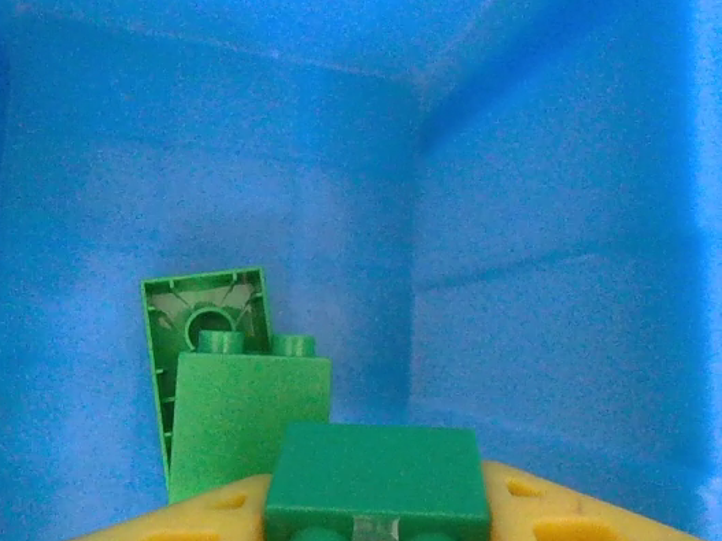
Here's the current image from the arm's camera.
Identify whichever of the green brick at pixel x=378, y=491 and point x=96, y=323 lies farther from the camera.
point x=96, y=323

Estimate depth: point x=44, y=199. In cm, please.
about 15.4 cm

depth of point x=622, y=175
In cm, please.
about 9.7 cm

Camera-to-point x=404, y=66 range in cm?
about 17.7 cm

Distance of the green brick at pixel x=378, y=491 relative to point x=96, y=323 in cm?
about 11.3 cm

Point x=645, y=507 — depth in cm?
about 8.6 cm

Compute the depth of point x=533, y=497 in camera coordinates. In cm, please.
about 7.6 cm

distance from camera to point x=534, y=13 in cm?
about 12.6 cm

